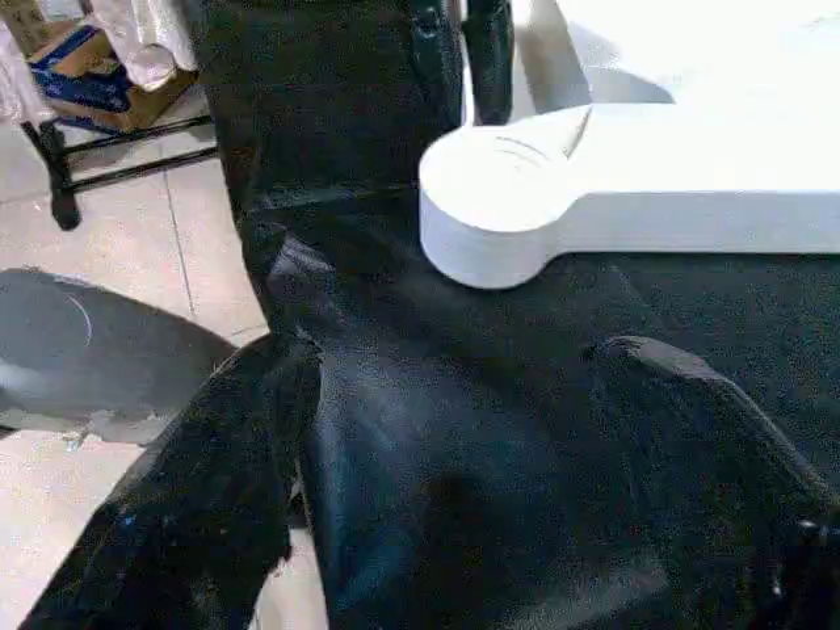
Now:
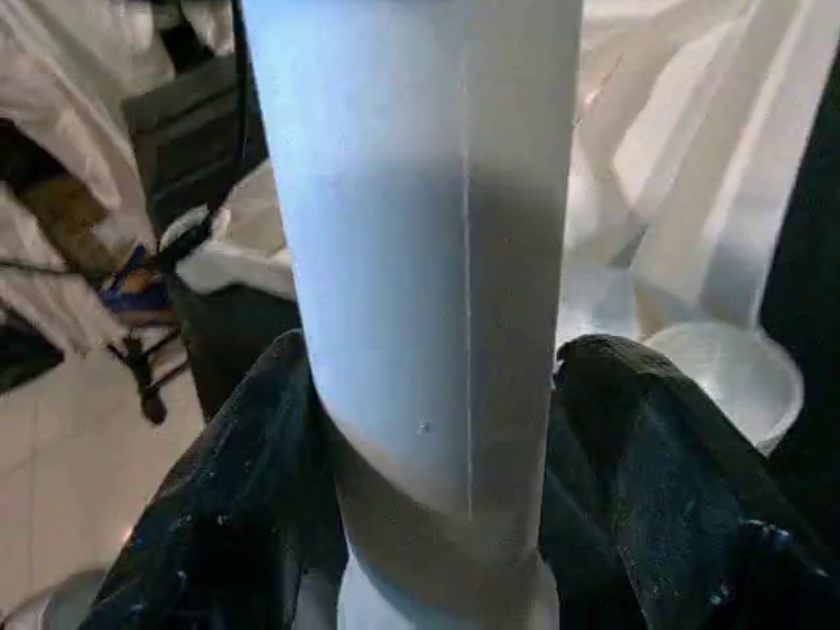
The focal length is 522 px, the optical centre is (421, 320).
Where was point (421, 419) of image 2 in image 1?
out of view
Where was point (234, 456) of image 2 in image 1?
on the gripper
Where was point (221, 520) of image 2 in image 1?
on the gripper
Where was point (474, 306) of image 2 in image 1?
out of view
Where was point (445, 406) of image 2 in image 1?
out of view
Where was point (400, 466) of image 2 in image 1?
out of view
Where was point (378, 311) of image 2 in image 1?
out of view
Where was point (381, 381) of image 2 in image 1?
out of view
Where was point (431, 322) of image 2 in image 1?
out of view
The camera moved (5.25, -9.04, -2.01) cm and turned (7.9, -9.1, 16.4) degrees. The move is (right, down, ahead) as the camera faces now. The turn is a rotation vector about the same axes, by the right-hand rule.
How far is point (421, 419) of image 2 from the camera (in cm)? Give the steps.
Match in image 1: out of view, so can't triangulate
Depth ≈ 8.0 cm
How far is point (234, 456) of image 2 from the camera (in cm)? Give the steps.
Match in image 1: it moves with the camera, so can't triangulate
Depth ≈ 6.8 cm
